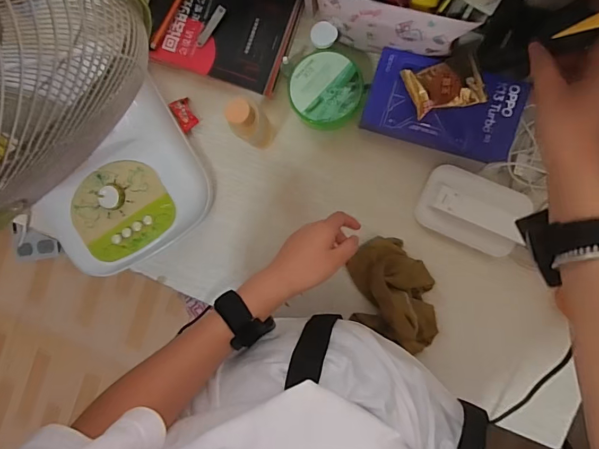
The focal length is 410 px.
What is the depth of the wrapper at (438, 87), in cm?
50.3
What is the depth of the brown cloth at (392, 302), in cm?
55.2
